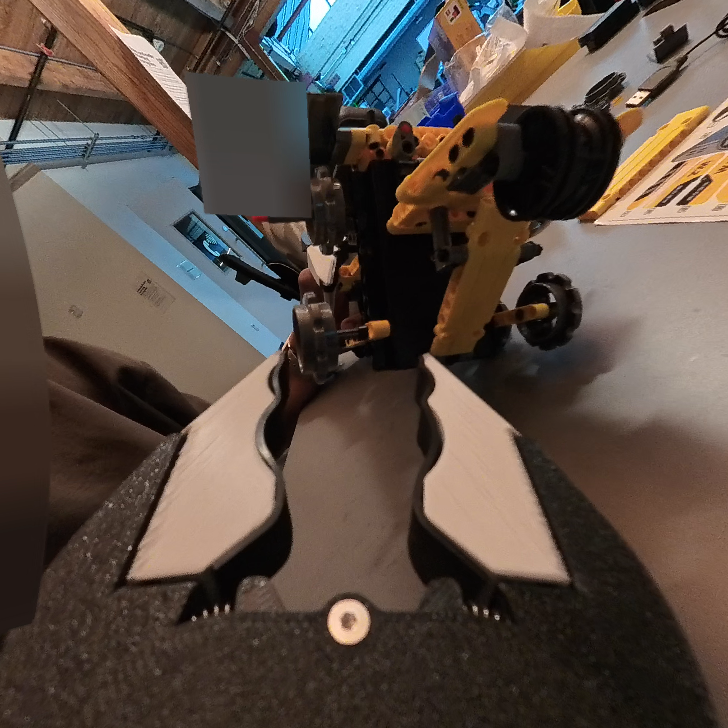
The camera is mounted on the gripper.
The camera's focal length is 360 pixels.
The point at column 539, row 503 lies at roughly 2.9 in from the camera.
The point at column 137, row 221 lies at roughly 160.8 in from the camera.
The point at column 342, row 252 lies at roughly 8.9 in from the camera.
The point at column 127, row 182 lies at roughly 169.7 in from the camera.
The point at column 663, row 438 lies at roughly 5.3 in from the camera.
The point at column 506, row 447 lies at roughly 3.5 in from the camera.
